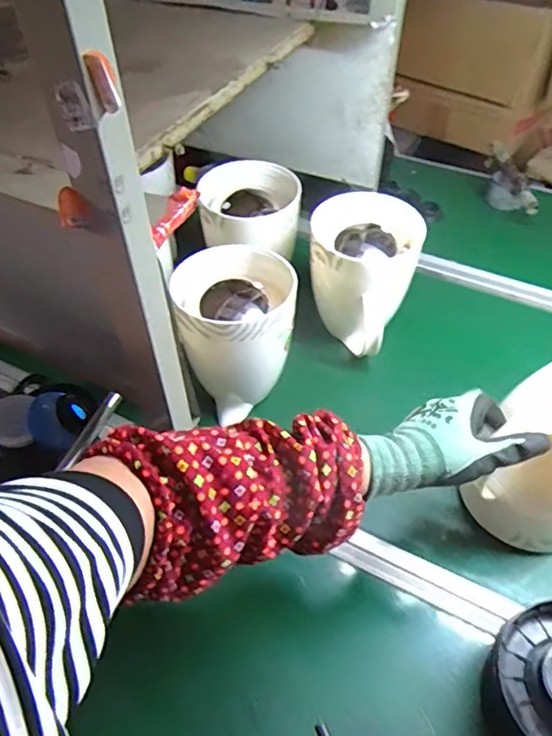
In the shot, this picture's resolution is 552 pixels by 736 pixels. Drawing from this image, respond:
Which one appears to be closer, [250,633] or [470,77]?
[250,633]

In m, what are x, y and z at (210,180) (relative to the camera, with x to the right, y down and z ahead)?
(-0.086, -0.244, 0.701)

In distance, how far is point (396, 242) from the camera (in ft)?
2.308

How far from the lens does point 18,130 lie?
0.468m

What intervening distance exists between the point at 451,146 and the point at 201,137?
2.556 feet

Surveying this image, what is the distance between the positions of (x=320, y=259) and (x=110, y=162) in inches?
15.18

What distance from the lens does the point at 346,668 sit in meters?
0.526

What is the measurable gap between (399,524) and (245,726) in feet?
0.879

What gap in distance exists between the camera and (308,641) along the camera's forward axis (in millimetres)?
541

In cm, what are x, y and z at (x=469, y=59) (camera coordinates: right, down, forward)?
(40.8, -65.0, 114.2)

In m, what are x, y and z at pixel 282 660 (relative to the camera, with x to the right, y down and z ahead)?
(0.006, 0.288, 0.531)

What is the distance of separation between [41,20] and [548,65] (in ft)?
3.659

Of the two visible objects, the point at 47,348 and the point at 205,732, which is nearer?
the point at 205,732

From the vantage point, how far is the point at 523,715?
0.464 m

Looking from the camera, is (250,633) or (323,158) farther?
(323,158)

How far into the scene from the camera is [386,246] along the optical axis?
73.4 cm

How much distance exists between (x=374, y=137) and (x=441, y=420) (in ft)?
1.655

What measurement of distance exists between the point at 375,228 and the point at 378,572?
43.1 centimetres

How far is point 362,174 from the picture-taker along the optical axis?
837 mm

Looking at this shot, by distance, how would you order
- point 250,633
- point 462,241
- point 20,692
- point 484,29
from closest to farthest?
point 20,692 → point 250,633 → point 462,241 → point 484,29

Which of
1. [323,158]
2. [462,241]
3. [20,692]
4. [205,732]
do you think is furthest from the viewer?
[462,241]

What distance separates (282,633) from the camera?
546 millimetres

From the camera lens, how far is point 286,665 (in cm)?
52.9
